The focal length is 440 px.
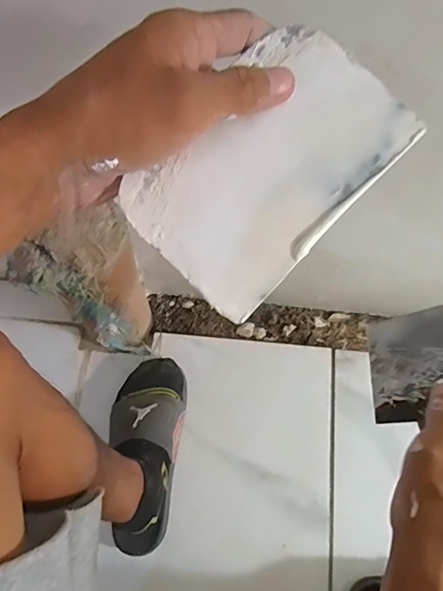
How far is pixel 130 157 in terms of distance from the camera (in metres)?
0.196

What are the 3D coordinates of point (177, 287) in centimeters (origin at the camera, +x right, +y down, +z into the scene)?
(-7.7, -1.5, 76.7)

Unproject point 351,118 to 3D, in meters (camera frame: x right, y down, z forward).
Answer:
(0.067, -0.091, 0.228)

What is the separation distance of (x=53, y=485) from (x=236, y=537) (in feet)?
1.253

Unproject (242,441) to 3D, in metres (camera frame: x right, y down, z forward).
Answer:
(0.032, 0.225, 0.684)

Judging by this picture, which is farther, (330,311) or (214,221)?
(330,311)

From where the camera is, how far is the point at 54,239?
44.6 cm

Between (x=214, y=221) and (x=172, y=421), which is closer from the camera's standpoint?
(x=214, y=221)

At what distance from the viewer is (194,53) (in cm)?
20.5

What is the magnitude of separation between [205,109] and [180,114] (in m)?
0.012

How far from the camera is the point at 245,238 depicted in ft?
0.708

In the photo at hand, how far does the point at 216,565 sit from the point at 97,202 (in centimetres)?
57.8

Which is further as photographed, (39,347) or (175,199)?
(39,347)

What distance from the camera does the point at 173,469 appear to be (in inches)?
25.76

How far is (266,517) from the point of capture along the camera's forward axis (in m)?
0.637

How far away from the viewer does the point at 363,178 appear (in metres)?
0.223

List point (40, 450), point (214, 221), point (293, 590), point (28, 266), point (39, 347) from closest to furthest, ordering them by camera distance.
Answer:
point (214, 221) < point (40, 450) < point (28, 266) < point (293, 590) < point (39, 347)

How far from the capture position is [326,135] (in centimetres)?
22.5

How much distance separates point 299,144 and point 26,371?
0.774 ft

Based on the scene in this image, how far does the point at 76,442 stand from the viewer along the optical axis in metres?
0.346

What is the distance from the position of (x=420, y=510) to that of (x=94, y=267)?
0.353 metres

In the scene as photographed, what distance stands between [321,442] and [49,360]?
44.5 cm

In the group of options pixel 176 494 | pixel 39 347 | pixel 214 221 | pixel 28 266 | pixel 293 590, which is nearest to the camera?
pixel 214 221
